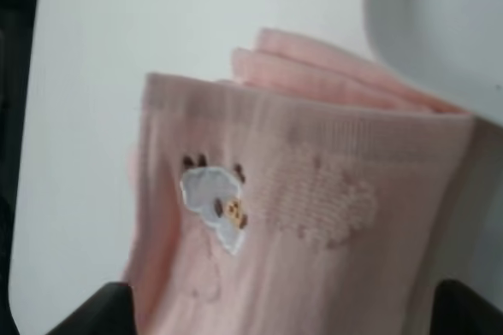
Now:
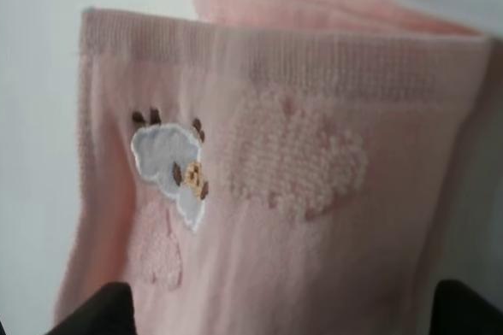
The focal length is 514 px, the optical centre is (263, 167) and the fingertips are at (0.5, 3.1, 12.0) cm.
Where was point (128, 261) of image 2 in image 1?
[172, 278]
